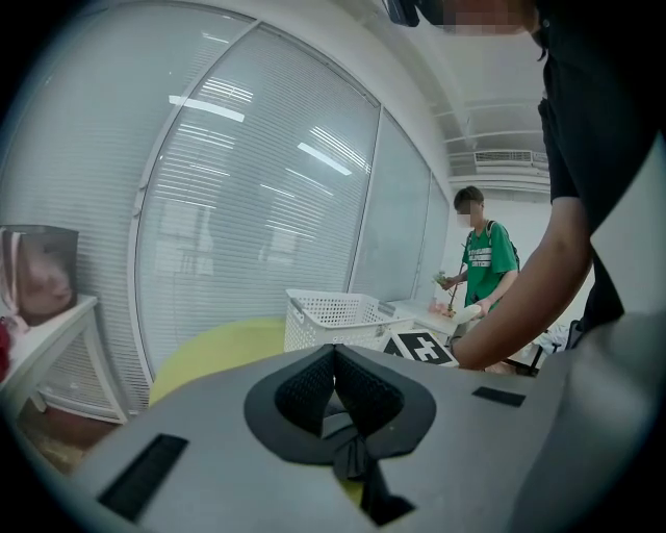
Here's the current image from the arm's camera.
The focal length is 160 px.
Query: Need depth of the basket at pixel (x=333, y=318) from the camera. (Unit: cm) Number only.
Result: 57.0
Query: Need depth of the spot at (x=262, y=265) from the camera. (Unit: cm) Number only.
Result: 67.0
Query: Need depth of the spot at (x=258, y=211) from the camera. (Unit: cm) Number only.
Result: 61.4
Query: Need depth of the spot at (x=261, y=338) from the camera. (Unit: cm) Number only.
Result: 50.7
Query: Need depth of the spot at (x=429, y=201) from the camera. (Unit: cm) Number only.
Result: 161.9
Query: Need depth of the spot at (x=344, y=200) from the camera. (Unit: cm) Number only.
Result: 87.7
